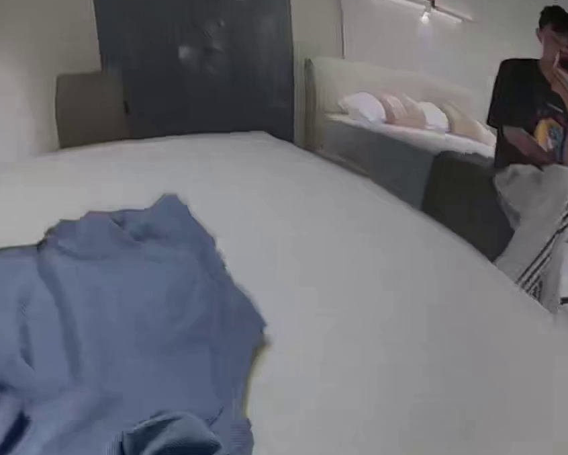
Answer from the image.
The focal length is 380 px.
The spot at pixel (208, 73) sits 2.80 m from the camera.
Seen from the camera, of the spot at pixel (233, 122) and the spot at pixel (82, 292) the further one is the spot at pixel (233, 122).
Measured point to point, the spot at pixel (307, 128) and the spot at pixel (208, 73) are 0.89 m apart.
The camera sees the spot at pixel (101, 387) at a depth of 0.20 m.
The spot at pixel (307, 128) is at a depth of 3.18 m.
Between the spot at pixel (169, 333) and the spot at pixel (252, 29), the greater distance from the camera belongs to the spot at pixel (252, 29).
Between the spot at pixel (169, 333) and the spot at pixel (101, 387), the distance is 0.08 m.
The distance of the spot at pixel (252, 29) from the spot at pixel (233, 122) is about 0.76 m.
